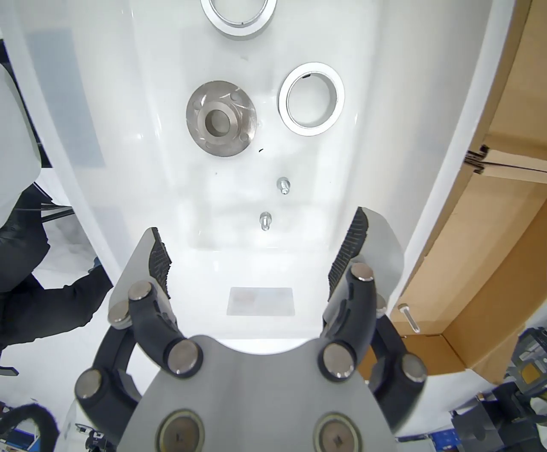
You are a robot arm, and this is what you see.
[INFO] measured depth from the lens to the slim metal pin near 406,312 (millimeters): 288
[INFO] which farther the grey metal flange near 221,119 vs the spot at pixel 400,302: spot at pixel 400,302
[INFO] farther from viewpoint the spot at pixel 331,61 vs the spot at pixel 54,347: spot at pixel 54,347
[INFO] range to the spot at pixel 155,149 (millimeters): 182
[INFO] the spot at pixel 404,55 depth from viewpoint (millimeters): 141
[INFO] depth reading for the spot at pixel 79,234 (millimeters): 1070
